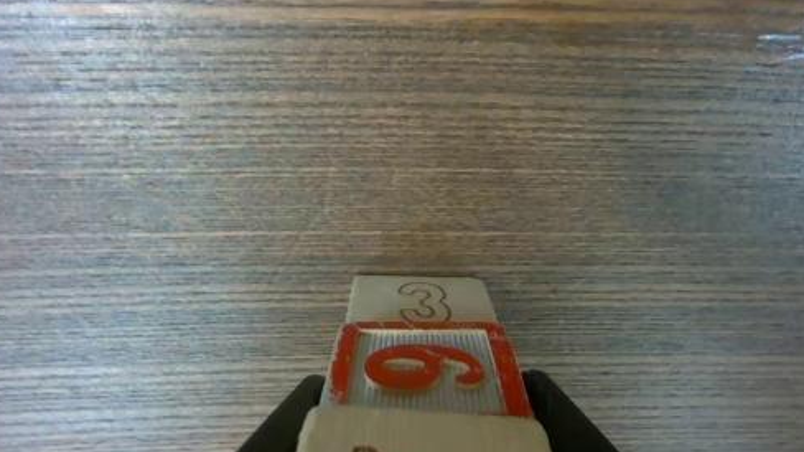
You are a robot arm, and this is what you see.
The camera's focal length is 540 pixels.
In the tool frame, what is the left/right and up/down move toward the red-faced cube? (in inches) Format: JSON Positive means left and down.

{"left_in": 0.0, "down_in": -0.6}

